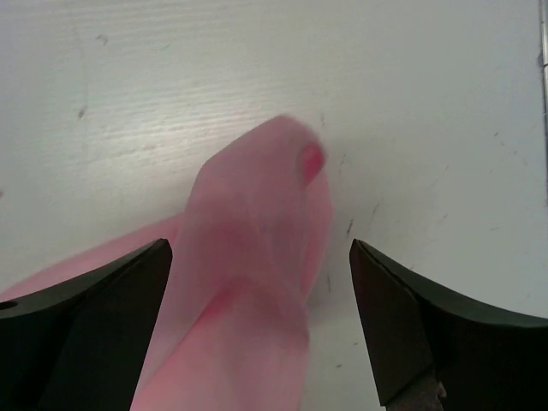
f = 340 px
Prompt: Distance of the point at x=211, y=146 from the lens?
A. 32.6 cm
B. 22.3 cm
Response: B.

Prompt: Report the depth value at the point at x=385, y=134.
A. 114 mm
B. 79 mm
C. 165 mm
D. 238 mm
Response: D.

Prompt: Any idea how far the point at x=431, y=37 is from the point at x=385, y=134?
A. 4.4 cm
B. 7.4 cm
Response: B.

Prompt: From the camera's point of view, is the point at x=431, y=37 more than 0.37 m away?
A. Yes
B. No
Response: B.

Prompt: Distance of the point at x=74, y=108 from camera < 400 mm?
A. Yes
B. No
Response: A.

